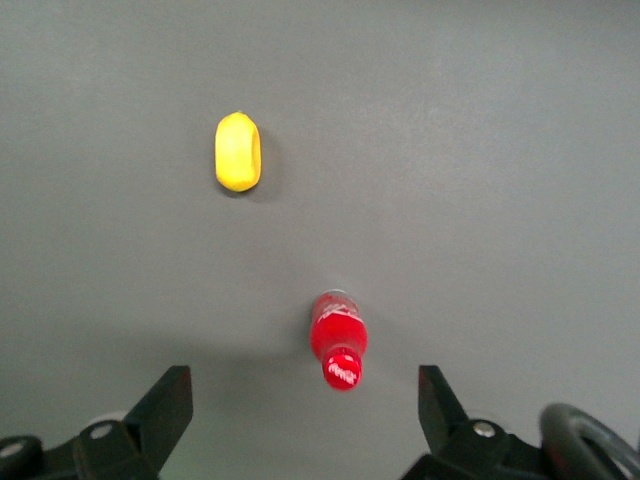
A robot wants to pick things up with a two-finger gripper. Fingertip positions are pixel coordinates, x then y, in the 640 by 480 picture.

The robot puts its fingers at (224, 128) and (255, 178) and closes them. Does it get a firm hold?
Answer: No

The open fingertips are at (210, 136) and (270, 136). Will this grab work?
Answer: Yes

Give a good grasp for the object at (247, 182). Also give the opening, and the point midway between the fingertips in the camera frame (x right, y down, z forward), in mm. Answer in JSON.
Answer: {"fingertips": [[211, 153], [269, 153]], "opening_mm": 63, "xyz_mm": [-93, -95, 422]}

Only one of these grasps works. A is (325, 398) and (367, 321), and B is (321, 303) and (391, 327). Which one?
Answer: A

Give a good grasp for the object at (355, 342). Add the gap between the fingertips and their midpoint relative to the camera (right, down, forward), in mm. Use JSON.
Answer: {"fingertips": [[307, 355], [369, 342]], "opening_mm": 49, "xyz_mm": [11, 84, 297]}

